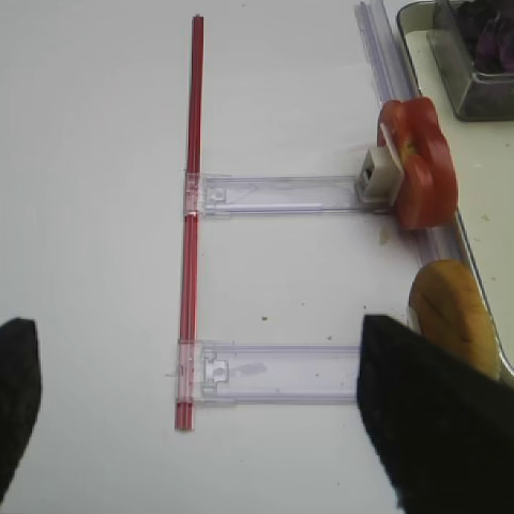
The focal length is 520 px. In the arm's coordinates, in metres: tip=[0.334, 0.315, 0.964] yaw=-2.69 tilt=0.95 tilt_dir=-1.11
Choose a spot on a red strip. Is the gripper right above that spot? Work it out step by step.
Red strip: pixel (190, 213)
Where the gripper would land: (203, 485)
Offset right in the image ≈ -0.007 m
Offset up in the image ≈ 0.188 m
Image right, in the arm's axes = (cos(yaw), sin(yaw)) = (cos(-2.69), sin(-2.69)) = (-0.900, -0.436)
Image up, in the arm's axes = (-sin(yaw), cos(yaw)) = (0.436, -0.900)
Move = offset right · image right + offset up · image up = -0.007 · (-0.900, -0.436) + 0.188 · (0.436, -0.900) = (0.088, -0.166) m
Target = tip + move = (0.334, 0.315) + (0.088, -0.166) = (0.422, 0.149) m
Distance to move = √(0.088² + (-0.166)²) = 0.188 m
Lined up (within 0.02 m)? 0.188 ≥ 0.02, so no
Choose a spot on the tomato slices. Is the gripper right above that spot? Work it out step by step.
Tomato slices: pixel (420, 160)
Where the gripper would land: (203, 485)
Offset right in the image ≈ 0.142 m
Offset up in the image ≈ 0.179 m
Image right, in the arm's axes = (cos(yaw), sin(yaw)) = (cos(-2.69), sin(-2.69)) = (-0.900, -0.436)
Image up, in the arm's axes = (-sin(yaw), cos(yaw)) = (0.436, -0.900)
Move = offset right · image right + offset up · image up = 0.142 · (-0.900, -0.436) + 0.179 · (0.436, -0.900) = (-0.050, -0.223) m
Target = tip + move = (0.334, 0.315) + (-0.050, -0.223) = (0.284, 0.092) m
Distance to move = √((-0.050)² + (-0.223)²) = 0.229 m
Lined up (within 0.02 m)? 0.229 ≥ 0.02, so no
